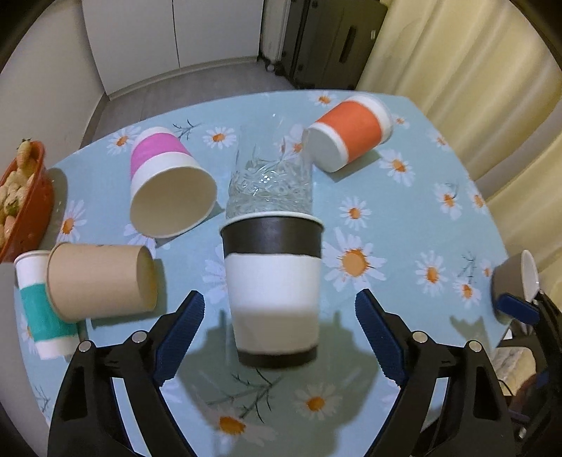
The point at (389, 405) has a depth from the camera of 14 cm.
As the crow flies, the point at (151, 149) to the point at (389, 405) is 31 cm.
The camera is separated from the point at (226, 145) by 23 cm.
